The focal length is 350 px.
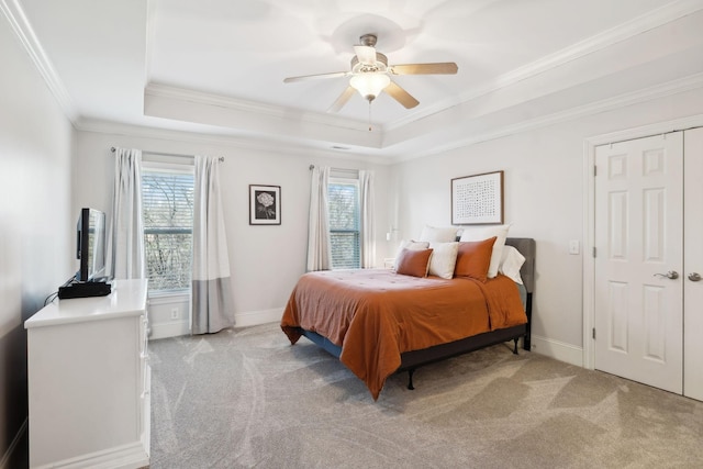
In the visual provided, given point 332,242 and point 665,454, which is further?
point 332,242

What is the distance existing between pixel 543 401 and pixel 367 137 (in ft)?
11.8

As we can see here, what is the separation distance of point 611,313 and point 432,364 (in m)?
1.66

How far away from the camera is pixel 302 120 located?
4320 mm

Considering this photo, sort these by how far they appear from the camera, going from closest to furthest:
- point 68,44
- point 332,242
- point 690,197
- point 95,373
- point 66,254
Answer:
point 95,373 → point 68,44 → point 690,197 → point 66,254 → point 332,242

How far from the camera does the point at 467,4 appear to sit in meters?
2.22

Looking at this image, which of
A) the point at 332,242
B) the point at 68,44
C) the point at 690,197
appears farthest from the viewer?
the point at 332,242

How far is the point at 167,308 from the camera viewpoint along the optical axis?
4.11m

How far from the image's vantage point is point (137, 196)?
3852 mm

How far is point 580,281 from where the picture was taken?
3.29 meters

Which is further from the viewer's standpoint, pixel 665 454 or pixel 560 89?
pixel 560 89

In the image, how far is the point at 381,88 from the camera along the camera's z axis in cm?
257

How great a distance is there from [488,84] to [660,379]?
2.90 meters

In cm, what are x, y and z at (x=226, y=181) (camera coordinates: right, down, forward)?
(-159, -67, 443)

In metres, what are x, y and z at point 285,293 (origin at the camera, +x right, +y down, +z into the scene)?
(-0.93, 0.83, 4.86)

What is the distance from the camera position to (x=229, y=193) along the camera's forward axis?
4449 millimetres

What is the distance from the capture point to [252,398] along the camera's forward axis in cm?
261

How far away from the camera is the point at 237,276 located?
4512mm

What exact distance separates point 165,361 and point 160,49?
2.74 meters

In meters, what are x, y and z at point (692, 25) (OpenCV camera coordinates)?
(2.12, -1.30, 2.17)

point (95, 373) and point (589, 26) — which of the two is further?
point (589, 26)

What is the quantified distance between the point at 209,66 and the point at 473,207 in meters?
3.22

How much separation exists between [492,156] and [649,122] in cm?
147
